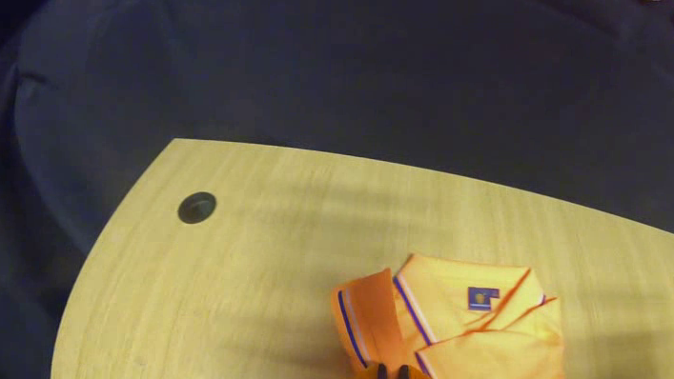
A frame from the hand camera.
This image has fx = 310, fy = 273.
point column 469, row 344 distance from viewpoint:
24 centimeters
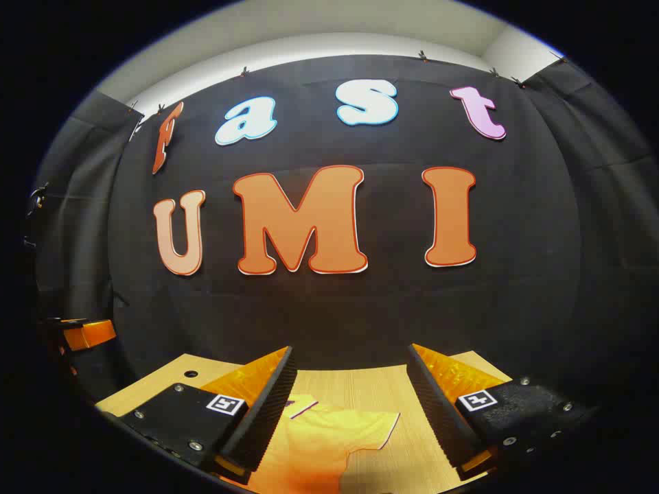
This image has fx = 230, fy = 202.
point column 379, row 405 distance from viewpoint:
39 centimeters
